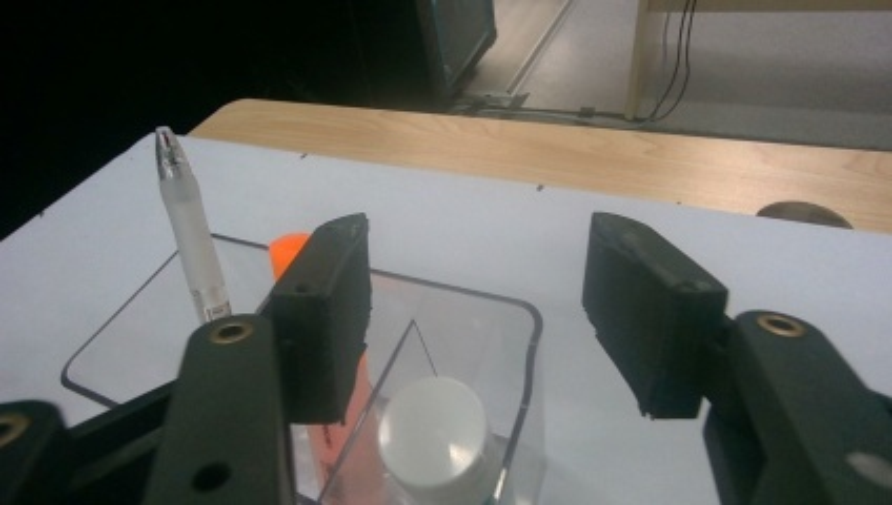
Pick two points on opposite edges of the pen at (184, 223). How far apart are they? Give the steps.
Real size ≈ 1.1 cm
Opposite edges: (173, 227), (205, 218)
Apparent size = √((205 - 173)² + (227 - 218)²) = 33 px
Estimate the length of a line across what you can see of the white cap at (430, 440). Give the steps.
Real size ≈ 2.6 cm
Opposite edges: (379, 440), (493, 440)
Apparent size = 493 - 379 = 114 px
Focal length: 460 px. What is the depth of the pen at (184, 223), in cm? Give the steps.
Depth = focal length × real size / apparent size = 460 × 1.1 / 33 = 15.3 cm
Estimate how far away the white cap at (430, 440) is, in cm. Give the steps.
Depth = focal length × real size / apparent size = 460 × 2.6 / 114 = 10.5 cm
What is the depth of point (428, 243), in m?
0.28
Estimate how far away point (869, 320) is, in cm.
20.3
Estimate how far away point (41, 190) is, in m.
0.77
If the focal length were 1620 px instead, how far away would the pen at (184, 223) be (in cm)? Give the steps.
Depth = focal length × real size / apparent size = 1620 × 1.1 / 33 = 54.0 cm
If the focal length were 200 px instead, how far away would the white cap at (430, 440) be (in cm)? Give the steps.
Depth = focal length × real size / apparent size = 200 × 2.6 / 114 = 4.6 cm
